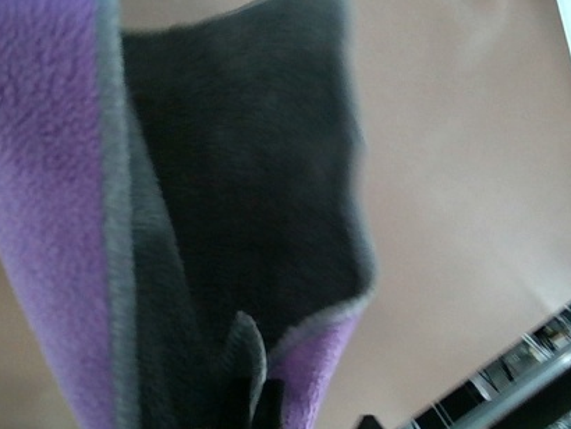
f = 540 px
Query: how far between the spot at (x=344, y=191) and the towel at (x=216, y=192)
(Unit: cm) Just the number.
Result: 4.7
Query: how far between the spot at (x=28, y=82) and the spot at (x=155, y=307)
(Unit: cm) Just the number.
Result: 7.0
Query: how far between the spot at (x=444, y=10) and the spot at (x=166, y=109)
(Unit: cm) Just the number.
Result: 48.4
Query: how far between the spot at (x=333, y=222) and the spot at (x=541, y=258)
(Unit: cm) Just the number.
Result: 108.2
